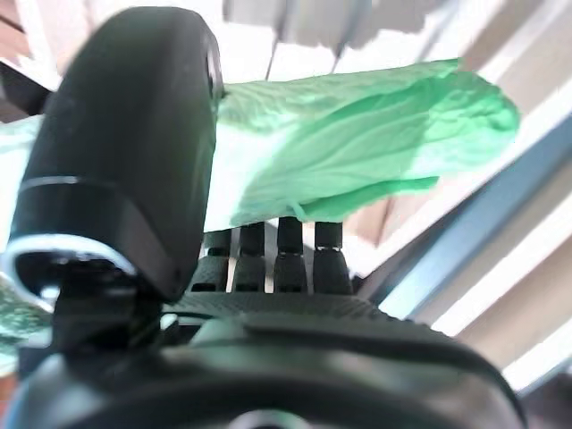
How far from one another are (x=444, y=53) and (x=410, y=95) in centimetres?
20.6

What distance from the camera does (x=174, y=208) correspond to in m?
0.050

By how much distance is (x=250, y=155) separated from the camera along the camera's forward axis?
0.112 meters

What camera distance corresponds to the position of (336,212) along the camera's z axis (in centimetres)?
12.5

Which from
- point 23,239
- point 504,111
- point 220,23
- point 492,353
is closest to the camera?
point 23,239

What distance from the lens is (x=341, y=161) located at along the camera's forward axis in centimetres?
11.2

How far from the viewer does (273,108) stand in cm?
10.4

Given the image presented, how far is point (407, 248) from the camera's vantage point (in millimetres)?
248

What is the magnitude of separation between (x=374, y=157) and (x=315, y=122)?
0.096ft

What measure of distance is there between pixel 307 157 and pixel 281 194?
20 millimetres

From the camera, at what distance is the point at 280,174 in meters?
0.115

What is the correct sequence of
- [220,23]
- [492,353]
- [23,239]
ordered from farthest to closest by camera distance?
[220,23] > [492,353] > [23,239]

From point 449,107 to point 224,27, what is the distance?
0.305m

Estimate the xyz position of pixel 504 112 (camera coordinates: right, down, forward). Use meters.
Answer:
(0.098, -0.041, 0.107)

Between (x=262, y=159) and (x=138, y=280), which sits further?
(x=262, y=159)

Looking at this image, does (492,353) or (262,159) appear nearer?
(262,159)

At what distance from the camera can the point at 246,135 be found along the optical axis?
0.108 meters

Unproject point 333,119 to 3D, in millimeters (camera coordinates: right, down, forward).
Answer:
(28, -37, 106)

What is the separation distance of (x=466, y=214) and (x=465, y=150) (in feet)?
0.403

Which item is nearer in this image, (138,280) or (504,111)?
(138,280)

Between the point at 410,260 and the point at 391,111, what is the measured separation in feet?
0.596

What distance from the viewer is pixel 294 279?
0.118m

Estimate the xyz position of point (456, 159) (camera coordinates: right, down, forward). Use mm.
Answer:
(82, -23, 114)
